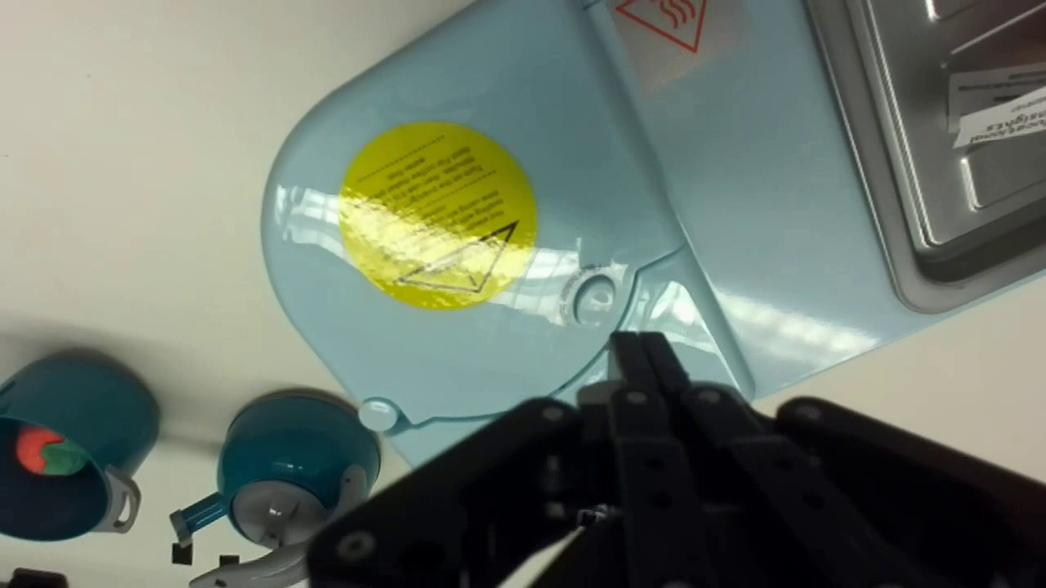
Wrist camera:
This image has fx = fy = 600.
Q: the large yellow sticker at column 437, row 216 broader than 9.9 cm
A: no
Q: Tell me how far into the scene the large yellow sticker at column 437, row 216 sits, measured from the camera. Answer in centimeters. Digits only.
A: 19
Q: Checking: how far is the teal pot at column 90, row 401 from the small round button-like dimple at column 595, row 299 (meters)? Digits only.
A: 0.40
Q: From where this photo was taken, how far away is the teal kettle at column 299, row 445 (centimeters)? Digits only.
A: 44
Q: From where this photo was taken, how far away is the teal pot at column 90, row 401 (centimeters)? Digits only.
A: 42
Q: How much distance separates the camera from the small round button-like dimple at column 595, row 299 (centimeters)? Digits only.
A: 21
